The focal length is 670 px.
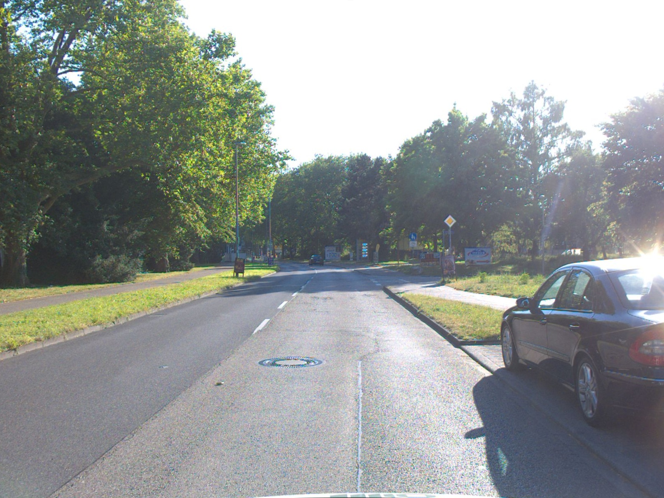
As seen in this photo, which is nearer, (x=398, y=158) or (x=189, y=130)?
(x=189, y=130)

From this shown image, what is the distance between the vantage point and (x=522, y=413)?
6741 millimetres

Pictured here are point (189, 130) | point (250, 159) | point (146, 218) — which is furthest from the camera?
point (250, 159)

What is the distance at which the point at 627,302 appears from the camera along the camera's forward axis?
5.79m

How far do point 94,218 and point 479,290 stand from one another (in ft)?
76.0

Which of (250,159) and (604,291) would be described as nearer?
(604,291)

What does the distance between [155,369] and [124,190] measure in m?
41.2

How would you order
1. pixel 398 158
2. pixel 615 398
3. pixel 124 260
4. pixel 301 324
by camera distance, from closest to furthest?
1. pixel 615 398
2. pixel 301 324
3. pixel 124 260
4. pixel 398 158

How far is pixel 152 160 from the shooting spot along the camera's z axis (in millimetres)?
29884

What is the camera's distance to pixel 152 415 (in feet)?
21.2

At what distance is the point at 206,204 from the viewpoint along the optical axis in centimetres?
5346

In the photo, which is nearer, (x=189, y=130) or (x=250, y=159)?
(x=189, y=130)

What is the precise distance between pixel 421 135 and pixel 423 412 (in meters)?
53.5

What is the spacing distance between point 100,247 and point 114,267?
76.1 inches

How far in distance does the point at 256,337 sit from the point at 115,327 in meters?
5.28

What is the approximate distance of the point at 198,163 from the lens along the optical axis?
122ft

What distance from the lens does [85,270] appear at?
113ft

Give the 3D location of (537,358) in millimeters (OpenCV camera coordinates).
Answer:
(2824, 1437, 9158)

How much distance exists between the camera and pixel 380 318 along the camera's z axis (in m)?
16.4

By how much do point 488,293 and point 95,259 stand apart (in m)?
22.1

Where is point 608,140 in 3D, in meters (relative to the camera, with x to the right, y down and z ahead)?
(13.67, -5.10, 32.75)

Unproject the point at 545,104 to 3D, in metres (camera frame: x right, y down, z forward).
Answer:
(22.42, -14.49, 69.93)

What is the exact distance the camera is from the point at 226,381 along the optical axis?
8325mm
